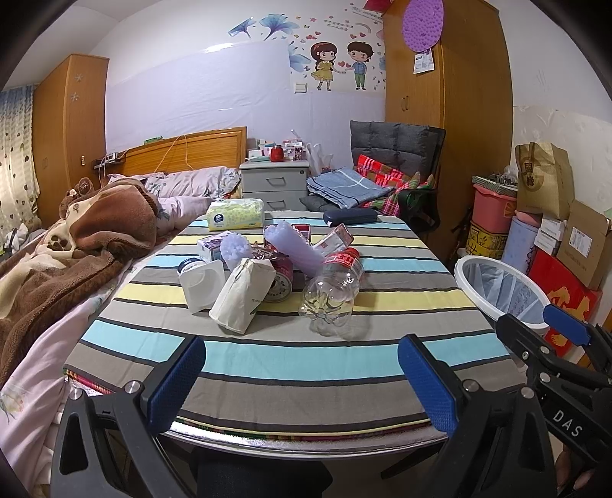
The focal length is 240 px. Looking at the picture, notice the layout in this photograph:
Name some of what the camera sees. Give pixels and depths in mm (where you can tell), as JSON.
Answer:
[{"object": "striped table", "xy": [291, 356], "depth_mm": 225}, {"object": "white tub", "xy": [201, 282], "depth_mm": 272}, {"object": "paper pack", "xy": [243, 295], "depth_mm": 245}, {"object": "clear bottle", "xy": [335, 289]}]

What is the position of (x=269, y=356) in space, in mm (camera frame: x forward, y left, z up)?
(225, 34, -88)

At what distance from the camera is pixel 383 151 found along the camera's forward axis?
0.898 m

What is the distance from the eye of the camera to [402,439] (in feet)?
0.469

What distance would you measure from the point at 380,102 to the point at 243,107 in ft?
3.290

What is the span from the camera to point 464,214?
39.66 inches

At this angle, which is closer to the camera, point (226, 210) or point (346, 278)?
point (346, 278)

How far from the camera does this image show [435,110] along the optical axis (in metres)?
0.784

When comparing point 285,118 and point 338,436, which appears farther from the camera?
point 285,118

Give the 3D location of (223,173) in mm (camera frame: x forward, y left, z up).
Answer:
(1254, 472, 558)

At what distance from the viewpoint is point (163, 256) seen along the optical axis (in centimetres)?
40.9

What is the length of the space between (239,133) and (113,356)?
5.212 feet

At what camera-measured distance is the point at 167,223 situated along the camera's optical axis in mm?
736

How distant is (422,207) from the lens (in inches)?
36.87

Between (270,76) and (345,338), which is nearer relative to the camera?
(345,338)

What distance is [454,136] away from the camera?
800 millimetres

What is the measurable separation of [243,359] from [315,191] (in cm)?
85.0

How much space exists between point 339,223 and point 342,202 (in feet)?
1.033
